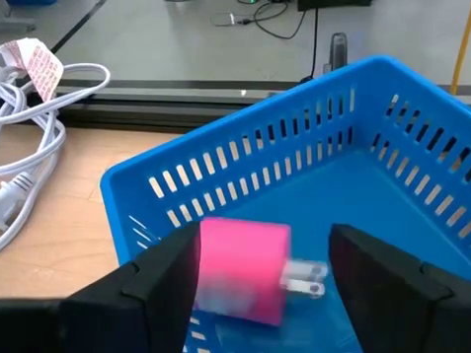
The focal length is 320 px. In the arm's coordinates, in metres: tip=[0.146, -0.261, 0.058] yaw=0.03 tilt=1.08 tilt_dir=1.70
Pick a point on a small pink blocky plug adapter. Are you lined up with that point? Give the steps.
Small pink blocky plug adapter: pixel (244, 270)
Spot straight below the gripper: (268, 256)
Gap right in the picture ≈ -0.009 m
Gap up in the picture ≈ -0.004 m
Picture right, in the arm's axes = (cos(yaw), sin(yaw)) = (cos(0.03), sin(0.03)) = (1.000, 0.030)
Picture up, in the arm's axes = (-sin(yaw), cos(yaw)) = (-0.030, 1.000)
Move = gap right * picture right + gap up * picture up = -0.009 * (1.000, 0.030) + (-0.004) * (-0.030, 1.000) = (-0.009, -0.004) m
Target = tip + move = (0.146, -0.261) + (-0.009, -0.004) = (0.137, -0.265) m
Distance to move = sqrt((-0.009)^2 + (-0.004)^2) = 0.010 m
Lined up (within 0.02 m)? 0.010 < 0.02, so yes
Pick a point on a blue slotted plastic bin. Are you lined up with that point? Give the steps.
Blue slotted plastic bin: pixel (429, 197)
Spot straight below the gripper: (268, 256)
Gap right in the picture ≈ 0.084 m
Gap up in the picture ≈ 0.044 m
Picture right, in the arm's axes = (cos(yaw), sin(yaw)) = (cos(0.03), sin(0.03)) = (1.000, 0.030)
Picture up, in the arm's axes = (-sin(yaw), cos(yaw)) = (-0.030, 1.000)
Move = gap right * picture right + gap up * picture up = 0.084 * (1.000, 0.030) + 0.044 * (-0.030, 1.000) = (0.083, 0.047) m
Target = tip + move = (0.146, -0.261) + (0.083, 0.047) = (0.229, -0.214) m
Distance to move = sqrt(0.083^2 + 0.047^2) = 0.095 m
Lined up (within 0.02 m)? 0.095 >= 0.02, so no
